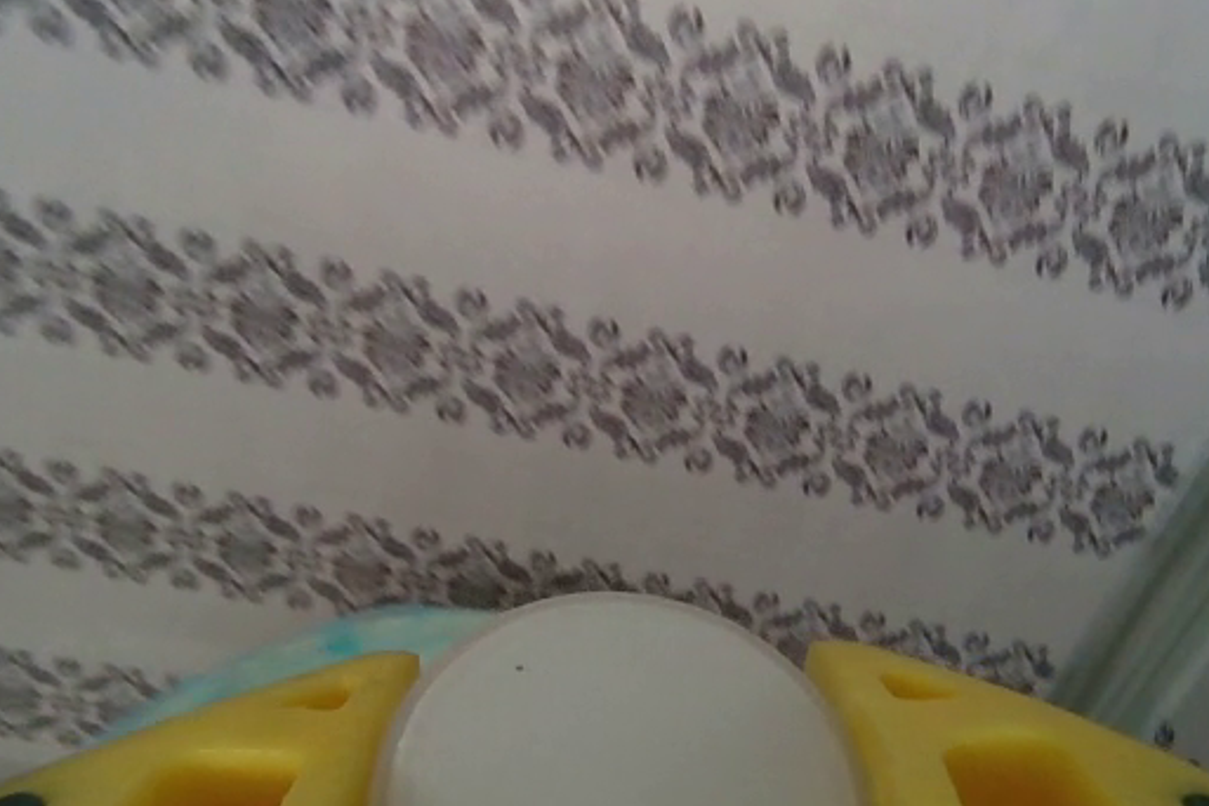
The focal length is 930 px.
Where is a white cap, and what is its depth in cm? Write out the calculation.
Pixel: (616, 745)
Opposite edges: (387, 747), (844, 747)
Span in pixels = 844 - 387 = 457 px
True span ~ 3.5 cm
Distance = focal length * true span / span in pixels = 930 * 3.5 / 457 = 7.1 cm
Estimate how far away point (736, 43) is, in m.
0.36
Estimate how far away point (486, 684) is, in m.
0.08
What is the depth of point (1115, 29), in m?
0.35
